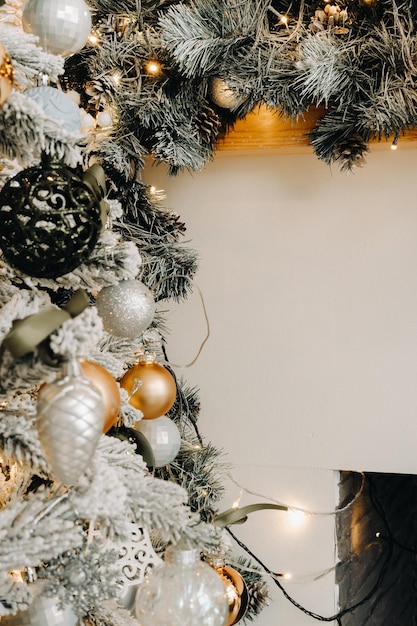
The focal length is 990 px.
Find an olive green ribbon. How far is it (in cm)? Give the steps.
Pixel: (243, 513)
Edges: (213, 522), (286, 506)
Size in the image = √((286 - 213)² + (522 - 506)²) = 75 px
Physical size ≈ 9.7 cm
Distance from the camera = focal length · physical size / size in the image = 990 · 9.7 / 75 = 128.0 cm
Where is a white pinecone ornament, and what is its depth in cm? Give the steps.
Pixel: (69, 423)
Edges: (66, 484), (72, 360)
Size in the image = √((72 - 66)² + (484 - 360)²) = 124 px
Physical size ≈ 11.4 cm
Distance from the camera = focal length · physical size / size in the image = 990 · 11.4 / 124 = 91.0 cm
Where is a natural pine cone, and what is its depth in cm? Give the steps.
Pixel: (208, 125)
Edges: (206, 105), (209, 144)
Size in the image = √((209 - 206)² + (144 - 105)²) = 39 px
Physical size ≈ 6.0 cm
Distance from the camera = focal length · physical size / size in the image = 990 · 6.0 / 39 = 152.3 cm
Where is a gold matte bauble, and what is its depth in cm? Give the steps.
Pixel: (104, 390)
Edges: (92, 361), (115, 422)
Size in the image = √((115 - 92)² + (422 - 361)²) = 65 px
Physical size ≈ 6.9 cm
Distance from the camera = focal length · physical size / size in the image = 990 · 6.9 / 65 = 105.1 cm
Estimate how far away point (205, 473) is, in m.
1.545
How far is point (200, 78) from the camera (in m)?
1.480
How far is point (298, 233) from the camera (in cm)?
166.1
